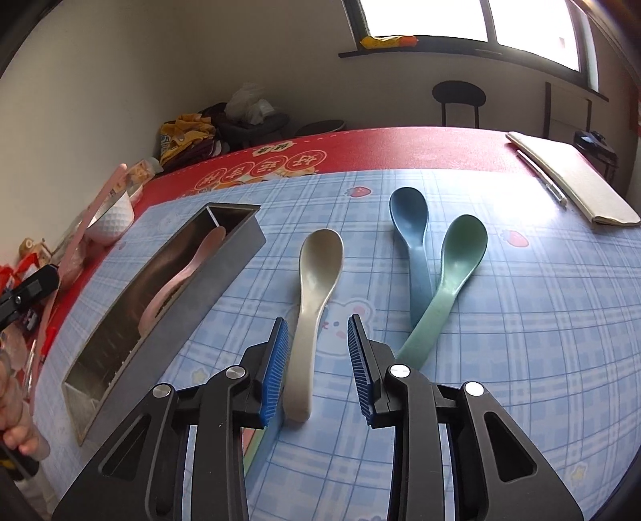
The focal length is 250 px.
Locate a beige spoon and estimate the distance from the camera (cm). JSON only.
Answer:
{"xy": [316, 288], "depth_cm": 18.2}

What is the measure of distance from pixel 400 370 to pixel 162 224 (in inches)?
17.52

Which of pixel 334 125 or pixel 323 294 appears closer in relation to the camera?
pixel 323 294

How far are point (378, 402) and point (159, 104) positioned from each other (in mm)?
1314

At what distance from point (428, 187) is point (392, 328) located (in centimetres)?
18.4

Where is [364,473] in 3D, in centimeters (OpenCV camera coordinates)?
(2.6, 11.2, 9.7)

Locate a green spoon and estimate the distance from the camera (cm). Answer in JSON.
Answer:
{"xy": [453, 275], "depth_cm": 15.4}

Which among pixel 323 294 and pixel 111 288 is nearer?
pixel 323 294

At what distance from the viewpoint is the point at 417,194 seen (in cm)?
21.6

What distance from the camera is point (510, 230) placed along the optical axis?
181 mm

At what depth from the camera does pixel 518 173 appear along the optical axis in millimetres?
238

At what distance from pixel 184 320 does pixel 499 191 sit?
355 mm

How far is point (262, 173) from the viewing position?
0.400 meters

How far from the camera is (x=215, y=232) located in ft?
0.841

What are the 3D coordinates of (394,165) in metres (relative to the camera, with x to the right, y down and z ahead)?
(0.108, -0.139, 0.309)

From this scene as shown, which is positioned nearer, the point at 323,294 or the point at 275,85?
the point at 323,294

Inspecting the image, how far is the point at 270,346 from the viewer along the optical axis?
0.094 m

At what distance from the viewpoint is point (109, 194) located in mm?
580

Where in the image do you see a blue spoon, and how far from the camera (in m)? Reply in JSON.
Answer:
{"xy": [412, 240], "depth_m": 0.186}

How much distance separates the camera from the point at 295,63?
2.870 feet
